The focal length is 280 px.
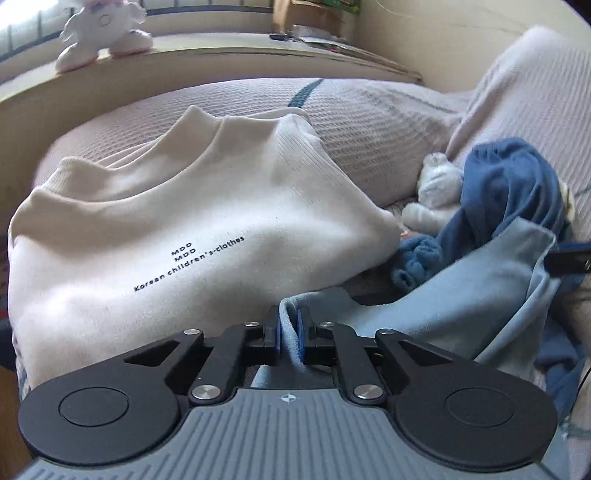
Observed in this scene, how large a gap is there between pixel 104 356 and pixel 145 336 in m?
0.03

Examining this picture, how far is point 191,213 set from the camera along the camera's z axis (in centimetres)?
19.1

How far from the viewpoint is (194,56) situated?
0.39 meters

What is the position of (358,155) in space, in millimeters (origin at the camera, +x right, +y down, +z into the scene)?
(86, -109, 311)

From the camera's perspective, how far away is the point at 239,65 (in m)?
0.44

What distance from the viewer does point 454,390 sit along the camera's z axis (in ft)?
0.18

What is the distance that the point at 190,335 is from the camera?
0.298ft

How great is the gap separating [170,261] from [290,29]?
0.95 m

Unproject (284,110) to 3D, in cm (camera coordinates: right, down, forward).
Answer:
(-0.2, -14.4, 26.7)

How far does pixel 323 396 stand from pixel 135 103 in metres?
0.41

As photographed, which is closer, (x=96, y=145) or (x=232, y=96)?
(x=96, y=145)

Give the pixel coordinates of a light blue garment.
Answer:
[461,281]

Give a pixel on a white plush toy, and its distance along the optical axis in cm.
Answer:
[435, 195], 29.7 cm

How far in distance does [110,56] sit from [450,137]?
62.1 centimetres

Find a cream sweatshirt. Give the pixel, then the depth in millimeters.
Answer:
[177,236], 176 millimeters

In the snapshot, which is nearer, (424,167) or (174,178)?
(174,178)

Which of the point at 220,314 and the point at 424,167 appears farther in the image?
the point at 424,167

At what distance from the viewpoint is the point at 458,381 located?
0.188 feet

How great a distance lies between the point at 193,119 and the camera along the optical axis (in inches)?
8.65

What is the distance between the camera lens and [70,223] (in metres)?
0.15
